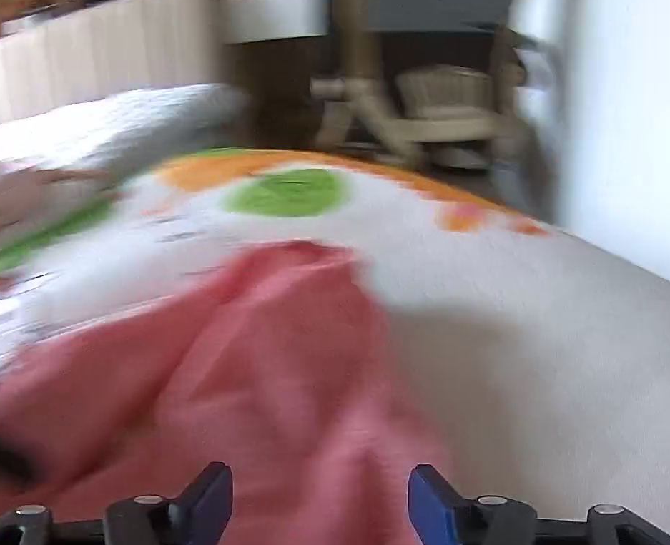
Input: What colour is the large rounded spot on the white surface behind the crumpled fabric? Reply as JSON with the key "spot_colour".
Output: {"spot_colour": "green"}
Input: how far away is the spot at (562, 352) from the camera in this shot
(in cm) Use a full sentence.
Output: Relative to the camera, the spot at (562, 352) sits at a depth of 31.0 cm.
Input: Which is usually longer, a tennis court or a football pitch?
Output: A football pitch
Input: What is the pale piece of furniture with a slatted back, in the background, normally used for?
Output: Sitting on
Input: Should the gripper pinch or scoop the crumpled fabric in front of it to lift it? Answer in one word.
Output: Pinch
